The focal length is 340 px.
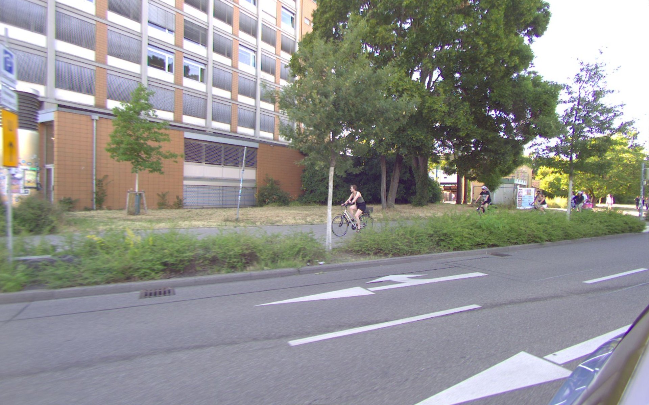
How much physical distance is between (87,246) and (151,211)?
33.5 feet

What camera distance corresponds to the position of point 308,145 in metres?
7.78

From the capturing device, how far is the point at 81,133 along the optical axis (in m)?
17.0

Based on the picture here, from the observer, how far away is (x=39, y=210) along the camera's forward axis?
992cm

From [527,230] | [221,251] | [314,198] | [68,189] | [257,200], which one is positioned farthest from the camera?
[314,198]

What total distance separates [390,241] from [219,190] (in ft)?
55.7

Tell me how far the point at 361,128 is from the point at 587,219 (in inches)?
464

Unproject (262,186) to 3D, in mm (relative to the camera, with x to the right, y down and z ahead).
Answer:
(-4334, -879, 25160)

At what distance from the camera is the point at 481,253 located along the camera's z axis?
30.1 ft

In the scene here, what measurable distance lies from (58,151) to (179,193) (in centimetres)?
633

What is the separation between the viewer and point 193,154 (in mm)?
21737

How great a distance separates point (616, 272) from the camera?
274 inches

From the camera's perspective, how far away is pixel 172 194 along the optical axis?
20569mm

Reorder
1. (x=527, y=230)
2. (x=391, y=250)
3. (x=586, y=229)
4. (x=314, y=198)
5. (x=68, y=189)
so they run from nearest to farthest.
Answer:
1. (x=391, y=250)
2. (x=527, y=230)
3. (x=586, y=229)
4. (x=68, y=189)
5. (x=314, y=198)

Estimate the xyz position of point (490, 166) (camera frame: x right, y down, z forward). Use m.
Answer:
(11.40, -2.07, 22.37)

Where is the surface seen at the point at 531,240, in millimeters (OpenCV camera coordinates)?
(7048, 1351, 11175)

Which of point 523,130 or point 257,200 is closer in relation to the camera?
point 523,130

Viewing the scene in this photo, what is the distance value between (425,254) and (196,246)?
544 centimetres

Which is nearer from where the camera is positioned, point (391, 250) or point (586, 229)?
point (391, 250)

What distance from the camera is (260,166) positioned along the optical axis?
83.7ft

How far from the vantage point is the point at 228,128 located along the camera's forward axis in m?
38.4

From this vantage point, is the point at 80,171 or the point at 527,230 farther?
the point at 80,171

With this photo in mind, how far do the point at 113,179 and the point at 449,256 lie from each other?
17.5 meters
